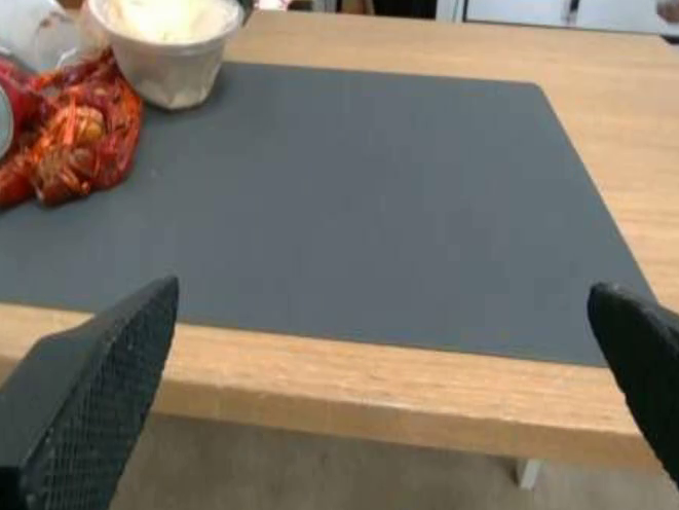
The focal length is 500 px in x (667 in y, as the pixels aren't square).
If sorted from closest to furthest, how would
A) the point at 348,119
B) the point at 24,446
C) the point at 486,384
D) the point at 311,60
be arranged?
1. the point at 24,446
2. the point at 486,384
3. the point at 348,119
4. the point at 311,60

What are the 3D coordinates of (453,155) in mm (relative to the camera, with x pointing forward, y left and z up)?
(441, -100, 65)

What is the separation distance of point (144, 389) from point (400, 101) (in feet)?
1.543

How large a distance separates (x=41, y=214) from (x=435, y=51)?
49.1 centimetres

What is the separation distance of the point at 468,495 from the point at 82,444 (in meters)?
1.109

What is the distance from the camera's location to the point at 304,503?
104.4cm

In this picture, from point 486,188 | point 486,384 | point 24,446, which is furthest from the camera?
point 486,188

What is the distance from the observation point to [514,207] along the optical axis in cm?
38.0

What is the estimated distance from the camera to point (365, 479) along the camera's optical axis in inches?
42.84

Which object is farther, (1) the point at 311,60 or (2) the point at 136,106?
(1) the point at 311,60

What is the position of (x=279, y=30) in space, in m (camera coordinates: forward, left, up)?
(0.731, 0.086, 0.244)

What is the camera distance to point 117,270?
0.321 metres

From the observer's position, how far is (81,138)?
396 millimetres

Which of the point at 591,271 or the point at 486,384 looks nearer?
the point at 486,384

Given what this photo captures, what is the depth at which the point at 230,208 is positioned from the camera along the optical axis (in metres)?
0.376

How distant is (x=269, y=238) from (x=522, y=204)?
0.631 ft

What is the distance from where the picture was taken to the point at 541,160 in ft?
1.425

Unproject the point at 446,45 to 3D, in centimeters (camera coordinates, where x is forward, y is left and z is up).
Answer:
(69.0, -14.7, 21.5)

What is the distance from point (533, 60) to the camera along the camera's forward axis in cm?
64.5

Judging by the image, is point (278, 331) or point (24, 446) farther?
point (278, 331)

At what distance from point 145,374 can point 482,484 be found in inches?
43.84

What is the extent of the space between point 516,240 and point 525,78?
0.988ft

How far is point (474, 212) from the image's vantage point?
1.230 ft
